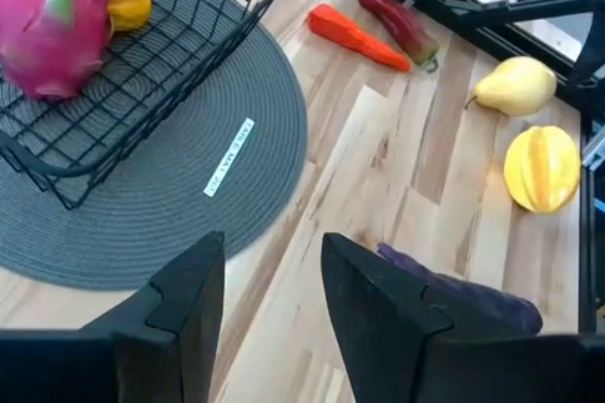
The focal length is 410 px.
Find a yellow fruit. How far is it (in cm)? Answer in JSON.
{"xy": [544, 160], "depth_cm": 43.4}
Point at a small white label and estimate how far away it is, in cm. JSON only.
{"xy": [242, 135], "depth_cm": 39.4}
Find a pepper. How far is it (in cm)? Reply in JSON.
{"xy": [403, 24], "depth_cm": 51.2}
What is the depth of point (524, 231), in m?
0.447
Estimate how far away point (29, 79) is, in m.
0.308
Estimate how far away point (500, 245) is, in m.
0.429
